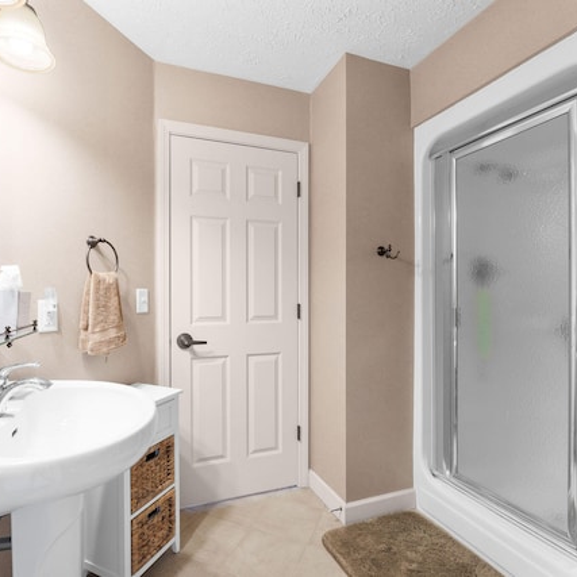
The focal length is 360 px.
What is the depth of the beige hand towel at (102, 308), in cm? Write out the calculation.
Edges: (103, 272), (102, 355)
Real size ≈ 35.5 cm
Apparent size = √((103 - 102)² + (355 - 272)²) = 83 px
Depth = focal length · real size / apparent size = 360 · 35.5 / 83 = 154.0 cm
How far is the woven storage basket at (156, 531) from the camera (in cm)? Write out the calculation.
Edges: (174, 489), (133, 573)
Real size ≈ 38.7 cm
Apparent size = √((174 - 133)² + (573 - 489)²) = 93 px
Depth = focal length · real size / apparent size = 360 · 38.7 / 93 = 149.8 cm
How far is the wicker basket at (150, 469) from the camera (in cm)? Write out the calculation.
Edges: (173, 436), (130, 512)
Real size ≈ 36.7 cm
Apparent size = √((173 - 130)² + (512 - 436)²) = 87 px
Depth = focal length · real size / apparent size = 360 · 36.7 / 87 = 151.9 cm
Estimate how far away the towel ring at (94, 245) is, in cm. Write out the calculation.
Edges: (90, 235), (90, 273)
Real size ≈ 16.7 cm
Apparent size = 273 - 235 = 38 px
Depth = focal length · real size / apparent size = 360 · 16.7 / 38 = 158.2 cm
